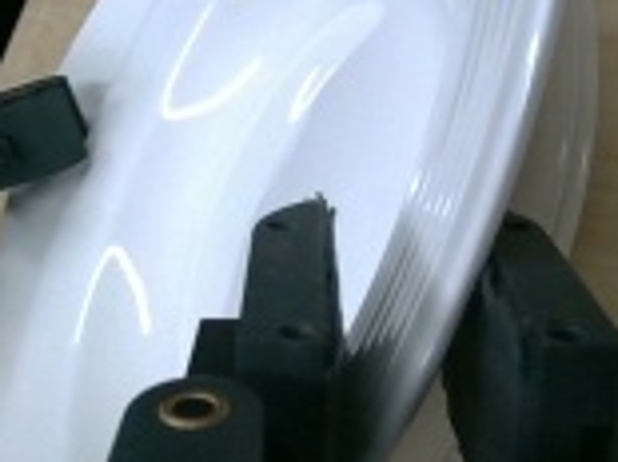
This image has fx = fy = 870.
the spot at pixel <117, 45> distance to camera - 27.2 cm
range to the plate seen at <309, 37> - 22.4 cm
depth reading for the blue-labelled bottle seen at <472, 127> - no blue-labelled bottle visible
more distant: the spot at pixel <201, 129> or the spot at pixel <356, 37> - the spot at pixel <201, 129>
